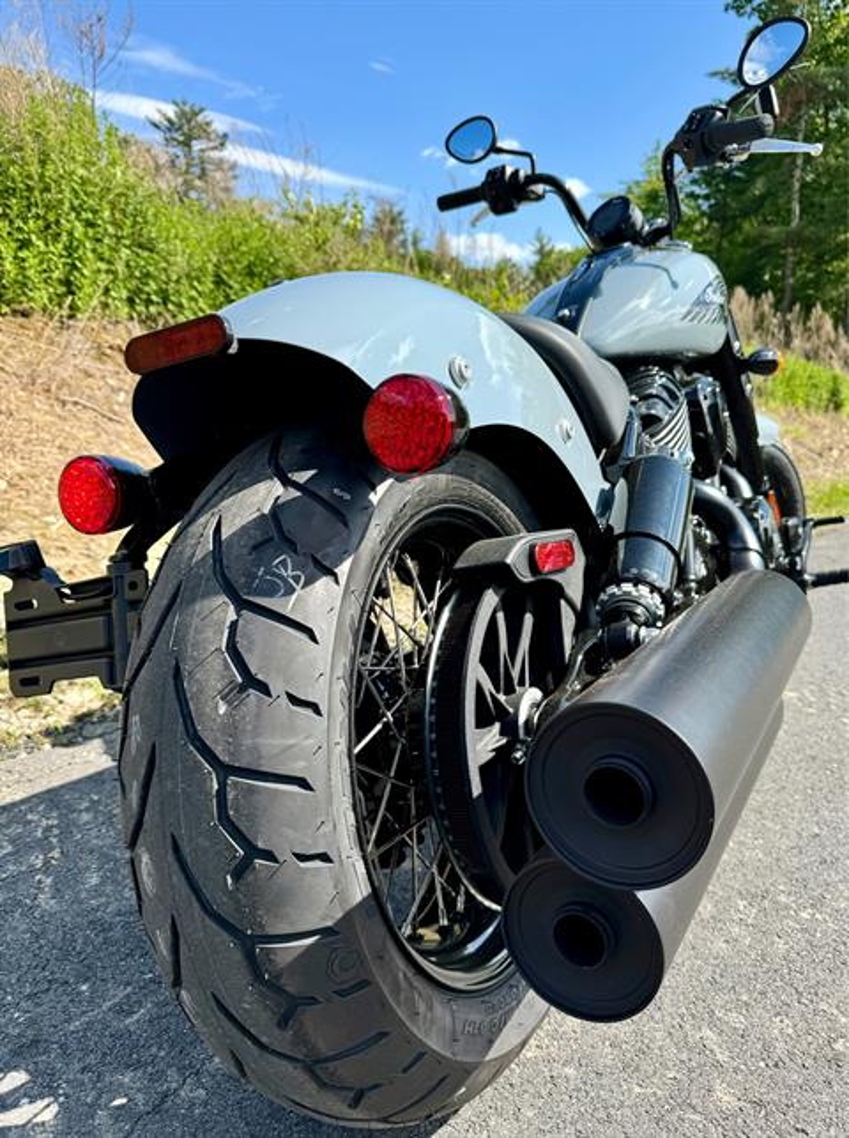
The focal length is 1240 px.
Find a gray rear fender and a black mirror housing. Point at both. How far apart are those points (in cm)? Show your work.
Gray rear fender: pixel (382, 347), depth ≈ 104.0 cm
Black mirror housing: pixel (772, 50), depth ≈ 175.7 cm
Offset in the image plane ≈ 76.1 cm
Depth offset = 175.7 - 104.0 = 71.7 cm
Straight-line distance = √(offset in the image plane² + depth offset²) = √(76.1² + 71.7²) = 104.6 cm
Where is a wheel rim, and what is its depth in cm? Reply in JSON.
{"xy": [400, 758], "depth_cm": 116.1}
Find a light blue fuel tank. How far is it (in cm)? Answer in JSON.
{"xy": [642, 303], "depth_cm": 172.1}
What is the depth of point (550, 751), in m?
0.927
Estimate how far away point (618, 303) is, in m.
1.701
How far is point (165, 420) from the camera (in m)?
1.126
